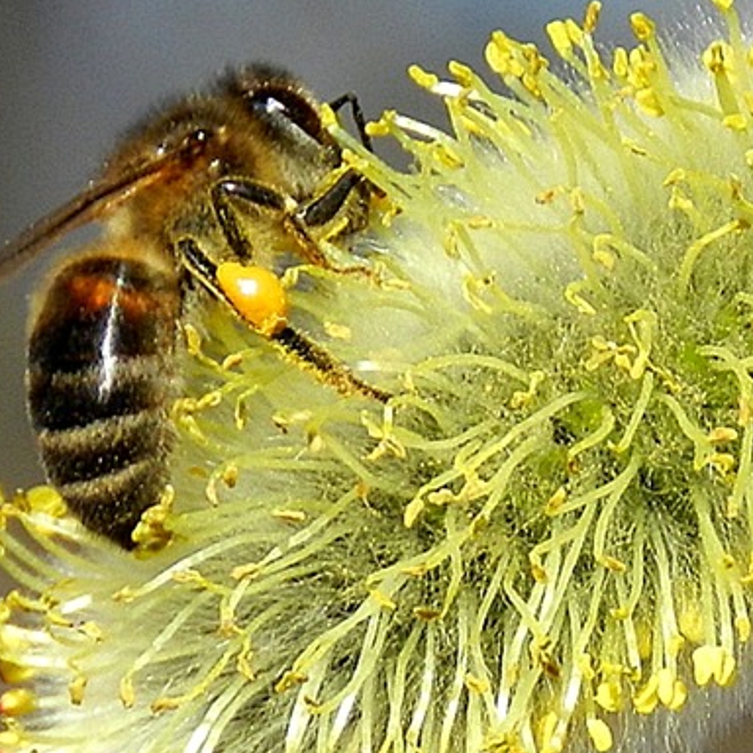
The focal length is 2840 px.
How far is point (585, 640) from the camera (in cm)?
6.6
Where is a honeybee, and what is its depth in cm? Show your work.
Pixel: (167, 259)
Endpoints: (46, 475), (301, 87)
Apparent size = sqrt((301 - 46)^2 + (475 - 87)^2) = 464 px
Physical size: about 1.2 cm
Distance = focal length * physical size / apparent size = 2840 * 1.2 / 464 = 7.3 cm
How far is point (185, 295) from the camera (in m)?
0.07
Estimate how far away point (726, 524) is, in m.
0.07
